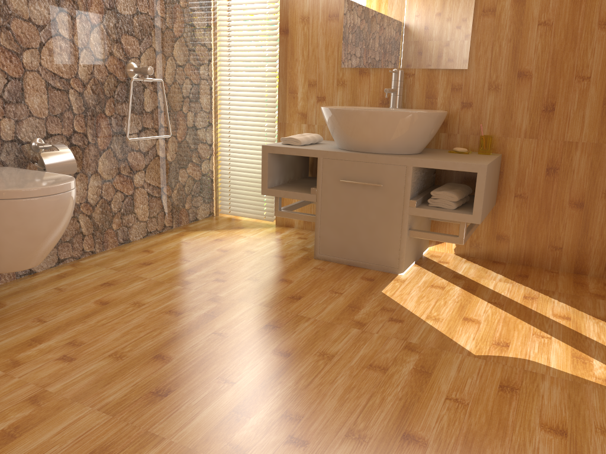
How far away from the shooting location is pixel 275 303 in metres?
2.17

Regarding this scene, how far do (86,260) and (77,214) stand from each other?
24 centimetres

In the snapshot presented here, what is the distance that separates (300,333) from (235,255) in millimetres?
960

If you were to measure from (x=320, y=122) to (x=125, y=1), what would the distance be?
1.22m

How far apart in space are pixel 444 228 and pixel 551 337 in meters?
1.06

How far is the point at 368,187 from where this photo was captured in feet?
8.31

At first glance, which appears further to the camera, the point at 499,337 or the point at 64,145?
the point at 64,145

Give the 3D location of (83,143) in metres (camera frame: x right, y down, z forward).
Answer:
(-1.05, -0.40, 2.52)

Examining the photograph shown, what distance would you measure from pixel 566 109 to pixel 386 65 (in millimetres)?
934

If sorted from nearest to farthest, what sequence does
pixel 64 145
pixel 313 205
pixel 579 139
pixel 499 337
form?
pixel 499 337 < pixel 64 145 < pixel 579 139 < pixel 313 205

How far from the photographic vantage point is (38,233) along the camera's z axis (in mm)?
1843

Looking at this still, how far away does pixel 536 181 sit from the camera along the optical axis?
2647 millimetres

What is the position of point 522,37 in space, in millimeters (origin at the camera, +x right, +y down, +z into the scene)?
(1063, -917, 2538)

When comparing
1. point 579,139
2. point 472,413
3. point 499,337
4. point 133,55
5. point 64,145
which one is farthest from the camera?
point 133,55

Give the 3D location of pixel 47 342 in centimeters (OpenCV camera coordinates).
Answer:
(-87, 39, 178)

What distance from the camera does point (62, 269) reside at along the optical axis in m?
2.47

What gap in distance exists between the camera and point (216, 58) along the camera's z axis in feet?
10.9

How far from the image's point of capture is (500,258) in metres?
2.81

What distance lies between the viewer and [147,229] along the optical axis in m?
2.99

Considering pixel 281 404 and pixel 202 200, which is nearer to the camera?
pixel 281 404

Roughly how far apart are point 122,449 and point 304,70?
237 cm

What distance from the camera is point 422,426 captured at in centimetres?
140

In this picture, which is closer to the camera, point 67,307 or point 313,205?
point 67,307
